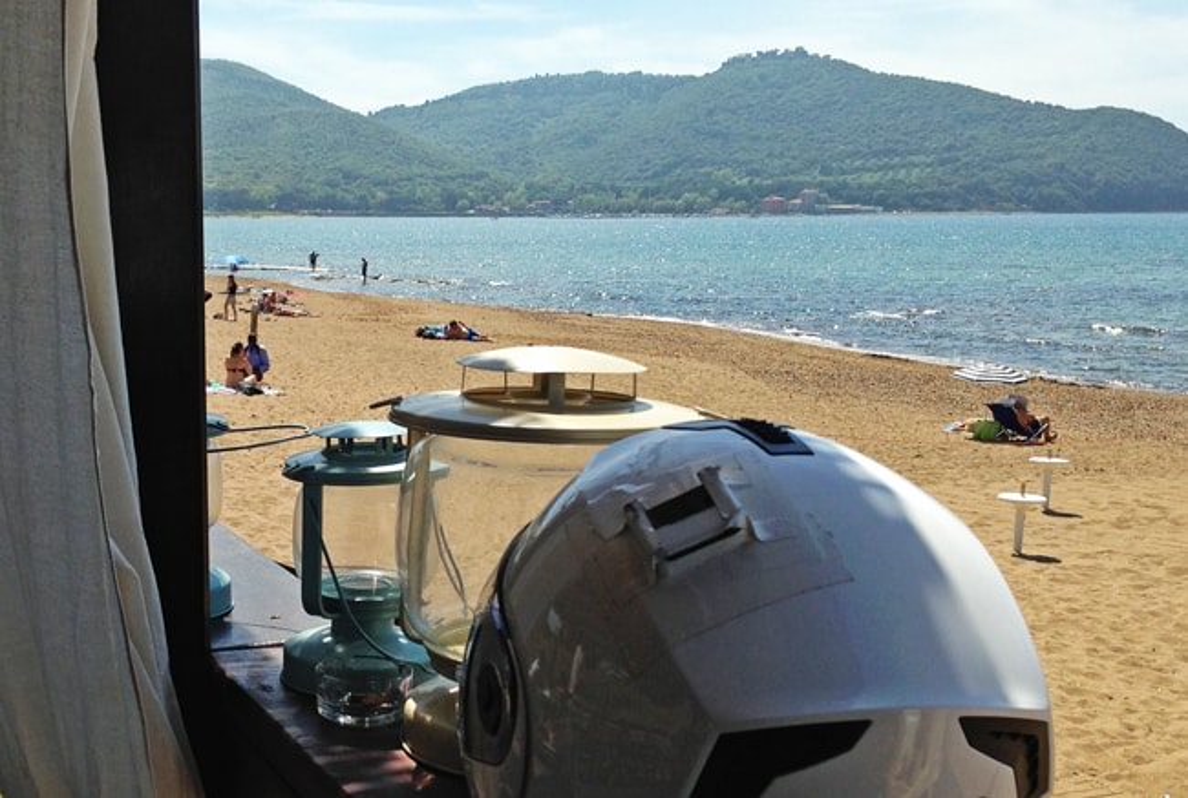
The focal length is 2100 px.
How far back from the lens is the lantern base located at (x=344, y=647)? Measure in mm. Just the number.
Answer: 1884
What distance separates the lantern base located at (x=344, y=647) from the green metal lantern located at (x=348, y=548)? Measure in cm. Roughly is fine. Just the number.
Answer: 9
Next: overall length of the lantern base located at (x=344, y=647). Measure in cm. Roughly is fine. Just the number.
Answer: 12
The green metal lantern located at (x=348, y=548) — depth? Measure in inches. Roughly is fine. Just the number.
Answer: 75
